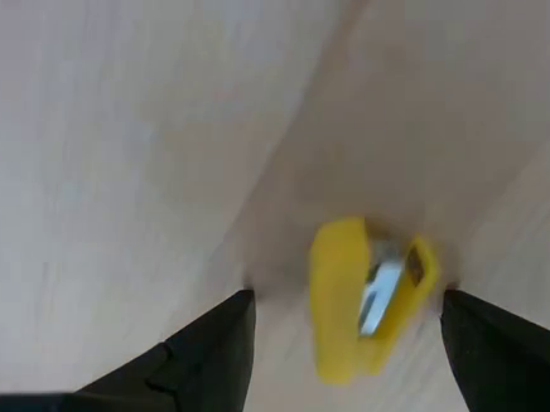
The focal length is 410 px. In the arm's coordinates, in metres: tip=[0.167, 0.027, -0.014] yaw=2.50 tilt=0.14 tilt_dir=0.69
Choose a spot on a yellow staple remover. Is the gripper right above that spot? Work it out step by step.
Yellow staple remover: at (366, 296)
Where the gripper would land: (344, 302)
Offset right in the image ≈ 0.004 m
Offset up in the image ≈ 0.009 m
Image right, in the arm's axes = (cos(yaw), sin(yaw)) = (cos(2.50), sin(2.50)) = (-0.801, 0.598)
Image up, in the arm's axes = (-sin(yaw), cos(yaw)) = (-0.598, -0.801)
Move = offset right × image right + offset up × image up = 0.004 × (-0.801, 0.598) + 0.009 × (-0.598, -0.801) = (-0.009, -0.005) m
Target = tip + move = (0.167, 0.027) + (-0.009, -0.005) = (0.158, 0.022) m
Length of the move = √((-0.009)² + (-0.005)²) = 0.010 m
Lined up (within 0.02 m)? 0.010 < 0.02, so yes
